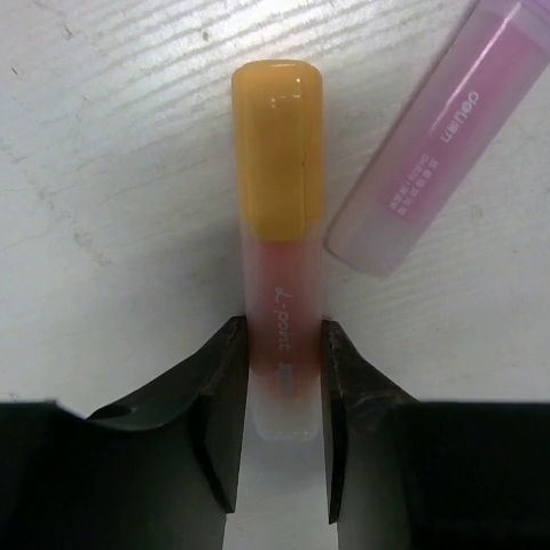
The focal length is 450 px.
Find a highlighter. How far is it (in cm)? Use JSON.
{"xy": [276, 94], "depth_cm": 10.9}
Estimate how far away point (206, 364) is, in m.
0.100
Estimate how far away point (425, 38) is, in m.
0.120
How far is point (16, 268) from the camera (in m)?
0.137
